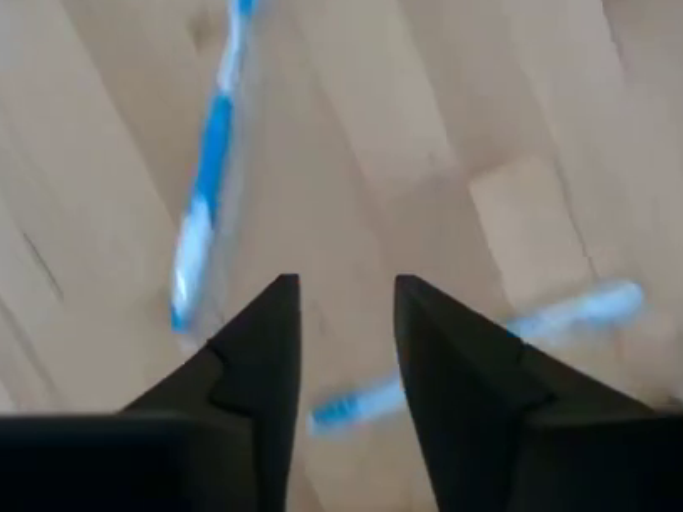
* **the wrapped blue toothbrush @ column 208, row 178 side relative to gripper (left/right):** left
* **fingers to the wrapped blue toothbrush @ column 208, row 178 forward along the gripper's axis:** 0.151 m
